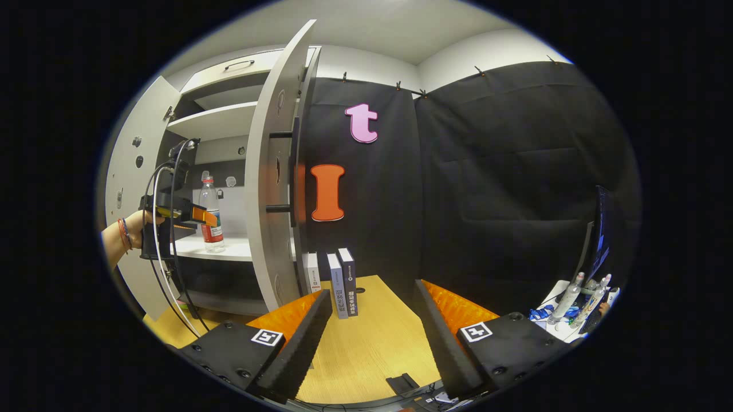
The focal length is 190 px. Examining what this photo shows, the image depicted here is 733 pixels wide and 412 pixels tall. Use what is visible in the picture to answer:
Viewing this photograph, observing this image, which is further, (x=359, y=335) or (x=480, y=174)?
(x=480, y=174)

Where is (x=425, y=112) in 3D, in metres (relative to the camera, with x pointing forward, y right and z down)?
(1.023, 0.392, -0.751)

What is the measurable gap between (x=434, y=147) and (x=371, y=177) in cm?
44.4

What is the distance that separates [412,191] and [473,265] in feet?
1.99

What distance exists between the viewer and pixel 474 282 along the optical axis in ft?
2.66

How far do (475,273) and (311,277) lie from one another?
0.82 meters

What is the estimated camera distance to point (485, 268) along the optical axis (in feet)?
2.51

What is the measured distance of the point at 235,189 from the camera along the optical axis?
2.014 feet

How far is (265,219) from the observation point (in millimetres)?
191

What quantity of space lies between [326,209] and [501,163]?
3.054 ft

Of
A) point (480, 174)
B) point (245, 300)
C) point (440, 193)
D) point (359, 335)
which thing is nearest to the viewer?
point (245, 300)

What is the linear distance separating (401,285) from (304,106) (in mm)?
1193

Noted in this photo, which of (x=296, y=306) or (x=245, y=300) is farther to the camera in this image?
(x=245, y=300)

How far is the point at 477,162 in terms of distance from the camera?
0.79 meters

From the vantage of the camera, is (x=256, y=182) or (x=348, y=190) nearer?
(x=256, y=182)

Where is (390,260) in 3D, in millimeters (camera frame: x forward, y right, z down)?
(1067, 138, 340)

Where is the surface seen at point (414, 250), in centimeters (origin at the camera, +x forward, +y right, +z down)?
(110.7, 30.1, 28.9)

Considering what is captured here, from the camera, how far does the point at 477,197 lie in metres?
0.81

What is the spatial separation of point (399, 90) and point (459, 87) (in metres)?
0.44

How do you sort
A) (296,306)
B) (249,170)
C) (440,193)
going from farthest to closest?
(440,193) → (249,170) → (296,306)

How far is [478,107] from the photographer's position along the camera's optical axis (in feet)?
2.36

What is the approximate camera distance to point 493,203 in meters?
0.74

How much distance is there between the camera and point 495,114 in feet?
2.12
